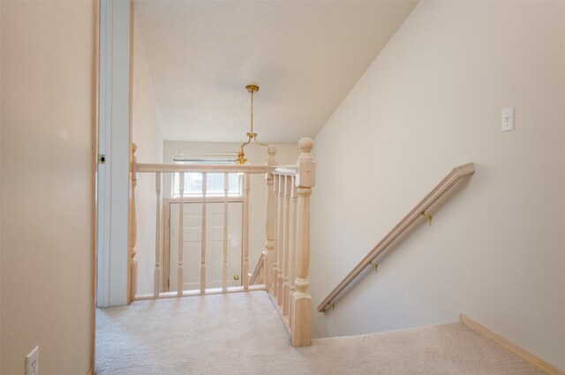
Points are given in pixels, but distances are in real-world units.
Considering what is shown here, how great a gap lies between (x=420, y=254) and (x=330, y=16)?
1902 mm

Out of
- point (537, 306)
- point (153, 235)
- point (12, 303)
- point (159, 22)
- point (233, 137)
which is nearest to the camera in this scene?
point (12, 303)

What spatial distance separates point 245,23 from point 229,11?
0.55ft

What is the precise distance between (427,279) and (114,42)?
2.47 m

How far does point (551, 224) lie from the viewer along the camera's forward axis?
143cm

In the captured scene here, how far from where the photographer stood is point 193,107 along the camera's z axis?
3.76m

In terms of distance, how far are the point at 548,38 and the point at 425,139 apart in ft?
3.07

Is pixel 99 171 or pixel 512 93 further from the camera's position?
pixel 99 171

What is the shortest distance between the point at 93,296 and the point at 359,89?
290cm

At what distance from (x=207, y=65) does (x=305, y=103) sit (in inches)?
48.7

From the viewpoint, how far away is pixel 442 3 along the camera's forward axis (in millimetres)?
2162

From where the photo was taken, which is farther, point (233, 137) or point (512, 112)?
point (233, 137)

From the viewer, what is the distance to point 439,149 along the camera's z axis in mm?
2176

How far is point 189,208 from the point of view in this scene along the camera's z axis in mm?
4867

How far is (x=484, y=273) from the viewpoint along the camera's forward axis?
1762 mm

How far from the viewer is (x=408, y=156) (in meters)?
2.50

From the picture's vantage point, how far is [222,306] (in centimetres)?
197

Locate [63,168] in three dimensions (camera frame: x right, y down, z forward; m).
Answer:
(-0.66, -0.06, 0.98)

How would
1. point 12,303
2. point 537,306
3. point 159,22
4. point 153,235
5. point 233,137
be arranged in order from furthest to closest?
point 233,137 > point 153,235 > point 159,22 > point 537,306 > point 12,303

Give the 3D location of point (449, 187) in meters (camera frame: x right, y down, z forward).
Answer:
(0.96, 0.00, 1.88)

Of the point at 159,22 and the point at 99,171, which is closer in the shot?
the point at 99,171

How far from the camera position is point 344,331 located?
10.4ft

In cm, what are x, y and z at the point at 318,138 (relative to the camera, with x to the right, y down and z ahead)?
(50, -69, 461)
